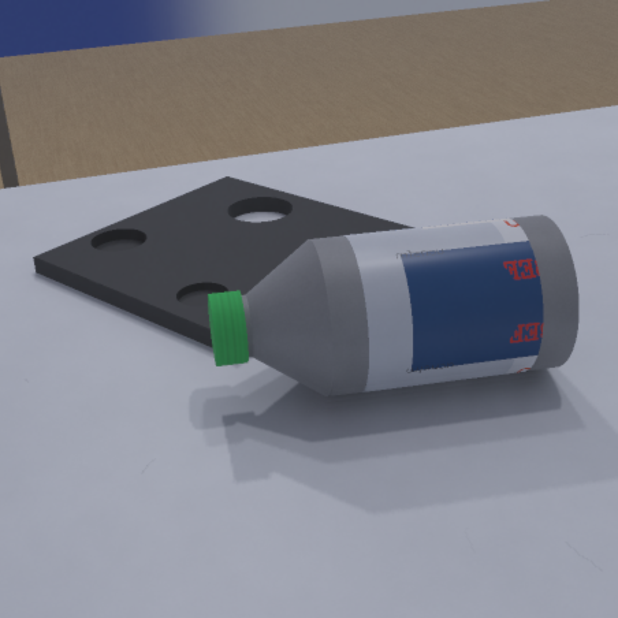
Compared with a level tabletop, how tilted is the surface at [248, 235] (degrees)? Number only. 0
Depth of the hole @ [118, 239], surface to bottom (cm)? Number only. 0.7
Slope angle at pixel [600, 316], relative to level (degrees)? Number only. 0
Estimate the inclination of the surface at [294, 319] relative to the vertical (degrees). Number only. 25
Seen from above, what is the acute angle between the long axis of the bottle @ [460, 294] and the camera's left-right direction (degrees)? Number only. 11
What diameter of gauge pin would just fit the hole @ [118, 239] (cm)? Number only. 3.1
